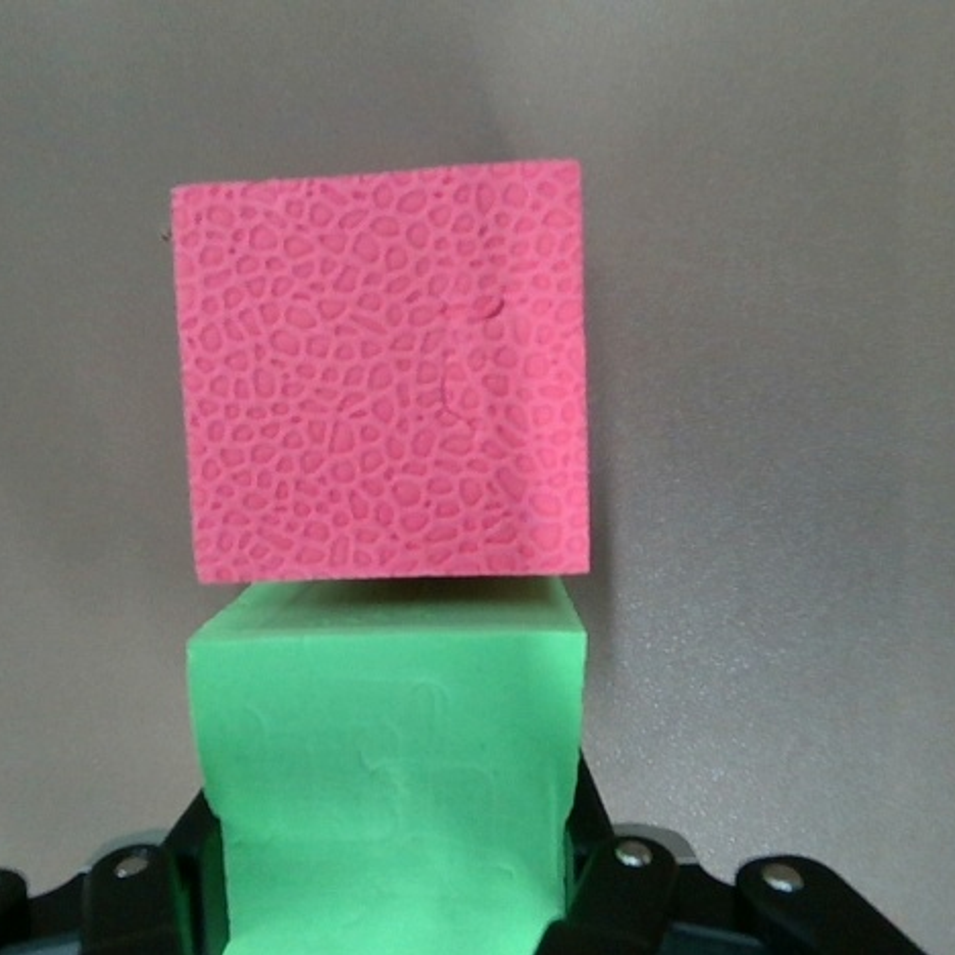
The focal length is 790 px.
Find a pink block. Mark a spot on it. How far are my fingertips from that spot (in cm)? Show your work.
Where the fingertips would meet: at (403, 780), depth ~ 16.4 cm
Pink block: at (384, 358), depth ~ 11.0 cm
Ahead = object depth - fingertip depth = 11.0 - 16.4 = -5.4 cm
Right of the fingertips ~ 0.1 cm
Down from the fingertips ~ -7.9 cm
Straight-line distance = sqrt(ahead**2 + right**2 + down**2) = sqrt((-5.4)**2 + 0.1**2 + (-7.9)**2) = 9.6 cm
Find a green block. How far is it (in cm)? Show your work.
Position in the image: (390, 725)
Edge pixels: (205, 778), (574, 778)
Apparent size = 574 - 205 = 369 px
Physical size ~ 5.5 cm
Distance = focal length * physical size / apparent size = 790 * 5.5 / 369 = 11.8 cm
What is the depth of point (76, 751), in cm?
19.1
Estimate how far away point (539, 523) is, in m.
0.111
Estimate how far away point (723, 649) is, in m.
0.180
